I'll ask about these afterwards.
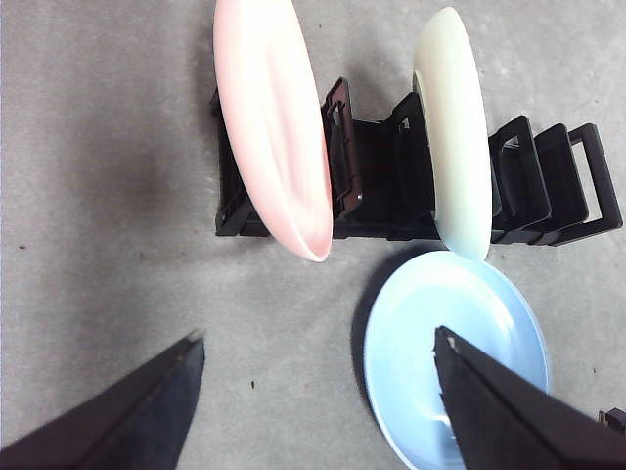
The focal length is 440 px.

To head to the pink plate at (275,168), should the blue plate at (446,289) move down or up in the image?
up

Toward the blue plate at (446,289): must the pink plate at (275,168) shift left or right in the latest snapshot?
right

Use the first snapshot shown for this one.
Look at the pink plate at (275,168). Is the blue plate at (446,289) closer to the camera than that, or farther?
farther

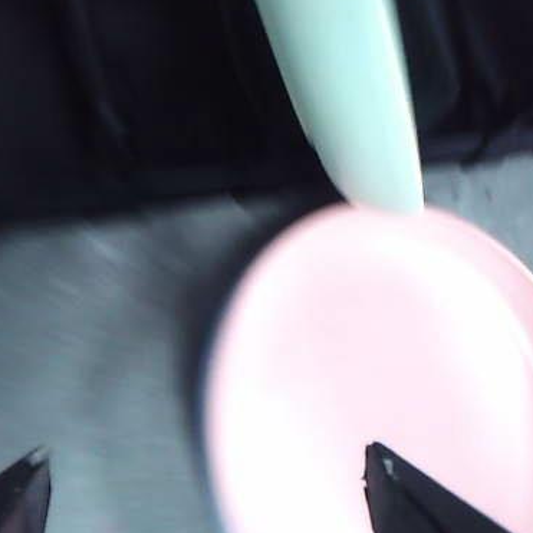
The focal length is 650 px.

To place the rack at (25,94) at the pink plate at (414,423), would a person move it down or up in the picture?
down

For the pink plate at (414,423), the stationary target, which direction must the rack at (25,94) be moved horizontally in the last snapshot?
right

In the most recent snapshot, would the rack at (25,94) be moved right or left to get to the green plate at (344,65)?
right

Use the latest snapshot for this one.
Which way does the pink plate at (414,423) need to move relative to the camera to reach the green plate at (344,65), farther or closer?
closer

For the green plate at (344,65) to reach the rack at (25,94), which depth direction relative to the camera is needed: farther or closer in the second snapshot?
farther

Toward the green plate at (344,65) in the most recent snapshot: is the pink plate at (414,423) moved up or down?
up

